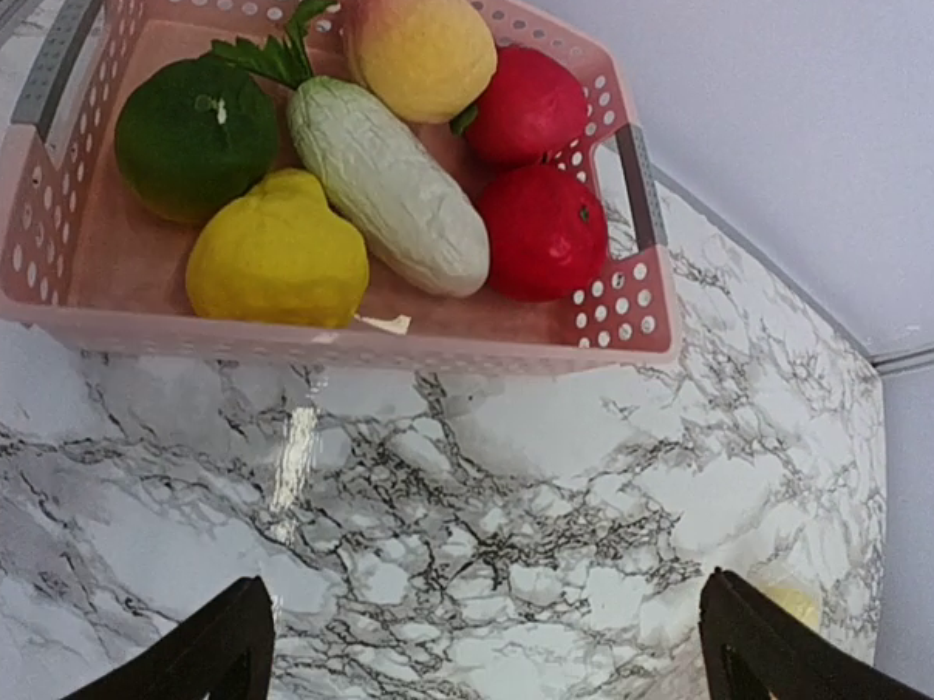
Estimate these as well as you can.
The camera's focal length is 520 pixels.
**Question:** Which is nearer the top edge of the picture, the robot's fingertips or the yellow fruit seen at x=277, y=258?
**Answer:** The yellow fruit seen at x=277, y=258

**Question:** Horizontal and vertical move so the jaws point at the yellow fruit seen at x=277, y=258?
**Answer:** Left: 7 cm, then up: 4 cm

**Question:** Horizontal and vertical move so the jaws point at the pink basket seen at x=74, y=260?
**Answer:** Left: 18 cm, then up: 5 cm

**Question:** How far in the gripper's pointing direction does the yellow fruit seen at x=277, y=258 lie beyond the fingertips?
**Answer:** 10 cm

